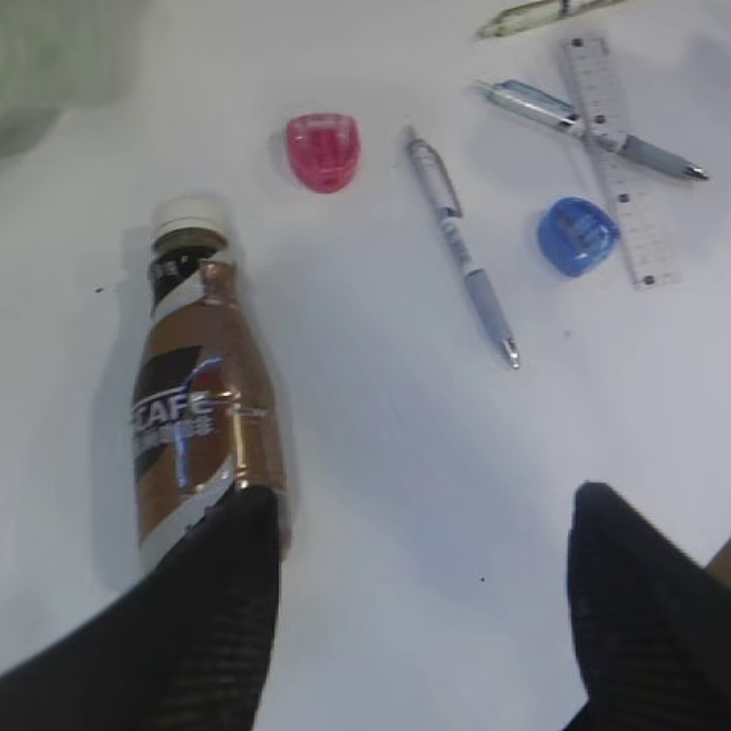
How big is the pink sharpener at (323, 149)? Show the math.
True span ≈ 4.1 cm
Edge pixels: (323, 113), (323, 192)
Apparent span = 192 - 113 = 79 px
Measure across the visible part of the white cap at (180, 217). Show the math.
True span ≈ 3.2 cm
Edge pixels: (154, 218), (227, 216)
Apparent span = √((227 - 154)² + (218 - 216)²) = 73 px
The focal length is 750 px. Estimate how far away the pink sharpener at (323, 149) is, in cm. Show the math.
Distance = focal length × true span / apparent span = 750 × 4.1 / 79 = 38.9 cm
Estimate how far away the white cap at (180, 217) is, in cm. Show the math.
Distance = focal length × true span / apparent span = 750 × 3.2 / 73 = 32.9 cm
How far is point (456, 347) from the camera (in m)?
0.38
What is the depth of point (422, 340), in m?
0.38
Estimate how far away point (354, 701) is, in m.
0.32
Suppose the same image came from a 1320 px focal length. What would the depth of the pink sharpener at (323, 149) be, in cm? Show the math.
Distance = focal length × true span / apparent span = 1320 × 4.1 / 79 = 68.5 cm
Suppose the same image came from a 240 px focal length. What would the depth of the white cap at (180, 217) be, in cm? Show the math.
Distance = focal length × true span / apparent span = 240 × 3.2 / 73 = 10.5 cm
